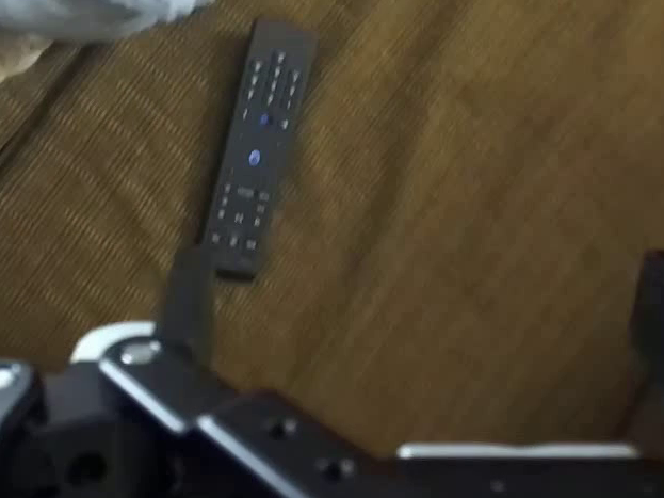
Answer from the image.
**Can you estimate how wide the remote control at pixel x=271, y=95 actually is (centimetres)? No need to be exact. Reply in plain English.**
To grasp the remote control at pixel x=271, y=95, the gripper must open about 4 cm.

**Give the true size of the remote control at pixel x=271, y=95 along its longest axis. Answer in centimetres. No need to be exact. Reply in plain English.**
From one end to the other, the remote control at pixel x=271, y=95 is roughly 18 cm.

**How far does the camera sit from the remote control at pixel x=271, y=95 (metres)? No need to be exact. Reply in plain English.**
The z-distance from the camera to the remote control at pixel x=271, y=95 is 0.53 m.

